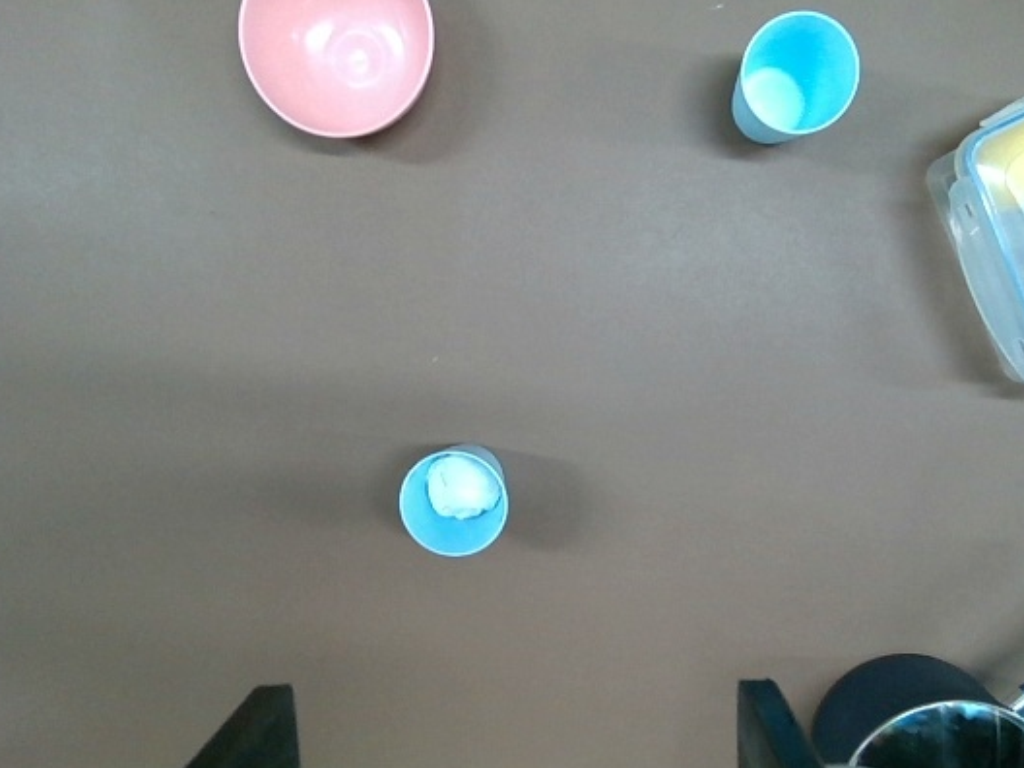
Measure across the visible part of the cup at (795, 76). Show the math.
Physical size ≈ 8.8 cm
Edges: (795, 12), (795, 138)
Size in the image = 138 - 12 = 126 px
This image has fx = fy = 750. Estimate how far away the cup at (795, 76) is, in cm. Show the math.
Distance = focal length * physical size / size in the image = 750 * 8.8 / 126 = 52.4 cm
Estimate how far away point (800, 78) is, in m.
0.546
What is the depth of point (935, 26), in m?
0.548
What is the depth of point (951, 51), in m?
0.551
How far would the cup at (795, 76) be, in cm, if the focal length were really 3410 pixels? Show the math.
Distance = focal length * physical size / size in the image = 3410 * 8.8 / 126 = 238.2 cm
